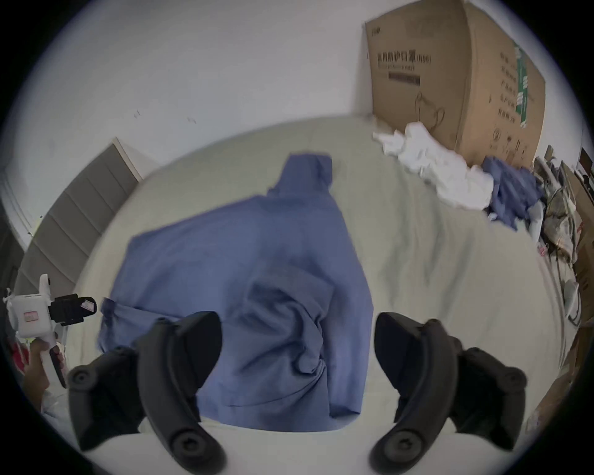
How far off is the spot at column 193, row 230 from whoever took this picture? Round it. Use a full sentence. The range from the camera to the spot at column 193, row 230 is 0.33 meters.
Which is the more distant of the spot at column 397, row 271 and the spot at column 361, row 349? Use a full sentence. For the spot at column 397, row 271 versus the spot at column 361, row 349, the deeper object is the spot at column 397, row 271.
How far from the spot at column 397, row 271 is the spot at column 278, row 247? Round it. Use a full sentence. The segment joining the spot at column 278, row 247 and the spot at column 397, row 271 has a length of 0.17 meters.
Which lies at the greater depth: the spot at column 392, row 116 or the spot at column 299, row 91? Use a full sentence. Of the spot at column 392, row 116 and the spot at column 299, row 91, the camera is farther from the spot at column 299, row 91.
